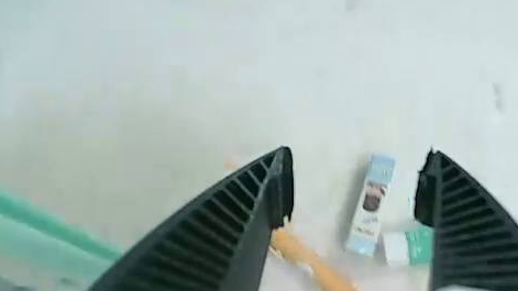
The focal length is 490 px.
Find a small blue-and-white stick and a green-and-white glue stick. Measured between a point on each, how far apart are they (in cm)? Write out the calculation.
Small blue-and-white stick: pixel (372, 215), depth: about 29.9 cm
Green-and-white glue stick: pixel (401, 245), depth: about 29.5 cm
Gap across the image: about 2.4 cm
Depth gap = 29.9 - 29.5 = 0.4 cm
Distance = sqrt(gap across the image^2 + depth gap^2) = sqrt(2.4^2 + 0.4^2) = 2.4 cm
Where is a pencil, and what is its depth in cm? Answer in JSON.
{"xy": [339, 290], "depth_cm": 28.4}
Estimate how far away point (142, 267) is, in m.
0.086
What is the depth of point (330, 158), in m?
0.335
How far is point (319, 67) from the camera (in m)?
0.378
